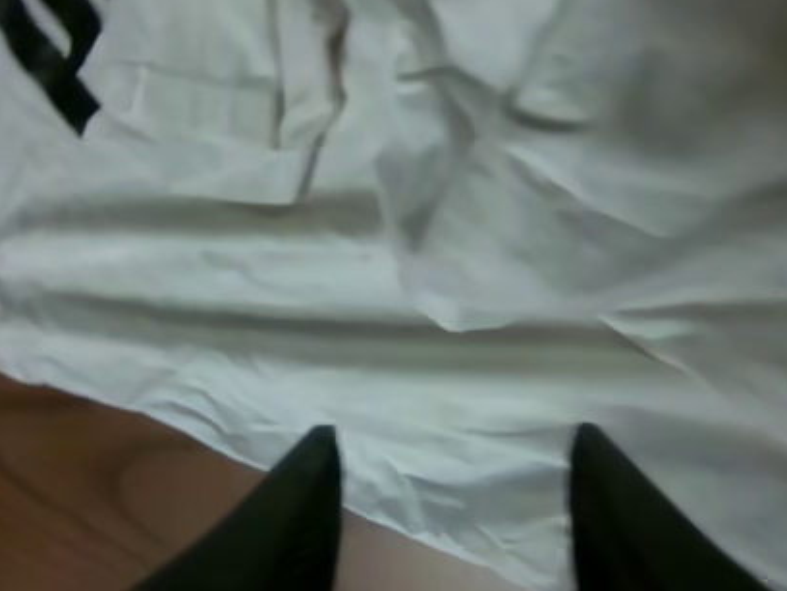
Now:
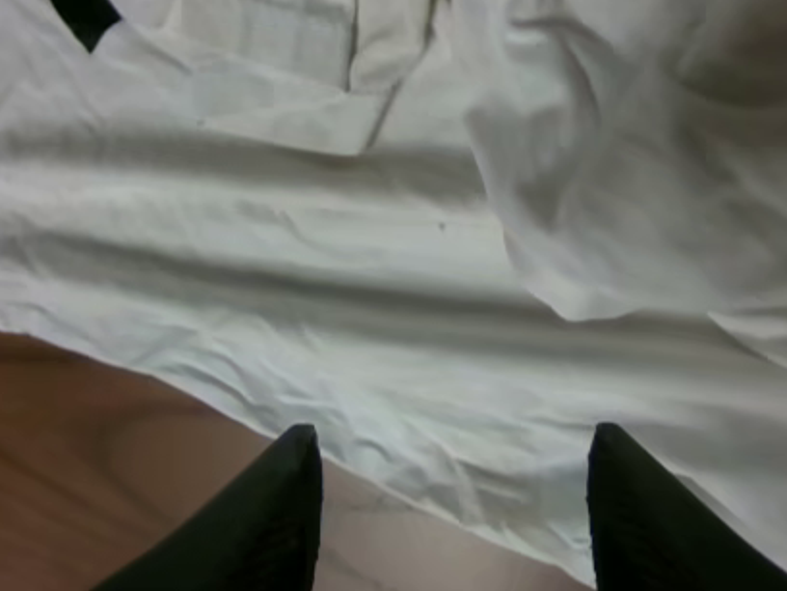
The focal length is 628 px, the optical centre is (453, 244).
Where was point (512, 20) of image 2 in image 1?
[399, 75]
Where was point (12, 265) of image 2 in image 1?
[28, 323]
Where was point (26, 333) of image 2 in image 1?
[44, 383]
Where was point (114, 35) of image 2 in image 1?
[97, 121]
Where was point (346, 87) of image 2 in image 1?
[275, 146]
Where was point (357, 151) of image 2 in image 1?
[291, 200]
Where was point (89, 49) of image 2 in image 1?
[79, 135]
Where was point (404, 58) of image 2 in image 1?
[320, 116]
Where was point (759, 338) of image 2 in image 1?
[648, 339]
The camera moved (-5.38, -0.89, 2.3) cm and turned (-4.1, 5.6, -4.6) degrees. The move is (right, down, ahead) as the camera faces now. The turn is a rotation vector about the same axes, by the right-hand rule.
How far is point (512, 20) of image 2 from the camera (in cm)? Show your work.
Same point in image 1: (399, 75)
Lens distortion: small
With the camera's turn undone = (399, 75) rotated by (4.1, -5.6, 4.6) degrees = (351, 17)
Disparity in x = 351 − 512 = -161 px
Pixels from centre = 351 − 453 = -102 px
Depth = (focal length × move right − pixels from centre × move ahead) / disparity = (628 × (-5.38) − (-102) × 2.3) / (-161) = (-3378.64 − (-234.6)) / (-161) = -3144.04 / (-161) = 19.5 cm
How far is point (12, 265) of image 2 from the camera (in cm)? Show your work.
Same point in image 1: (28, 323)
Lens distortion: small
With the camera's turn undone = (28, 323) rotated by (4.1, -5.6, 4.6) degrees = (-69, 243)
Disparity in x = -69 − 12 = -81 px
Pixels from centre = -69 − 453 = -522 px
Depth = (focal length × move right − pixels from centre × move ahead) / disparity = (628 × (-5.38) − (-522) × 2.3) / (-81) = (-3378.64 − (-1200.6)) / (-81) = -2178.04 / (-81) = 26.9 cm
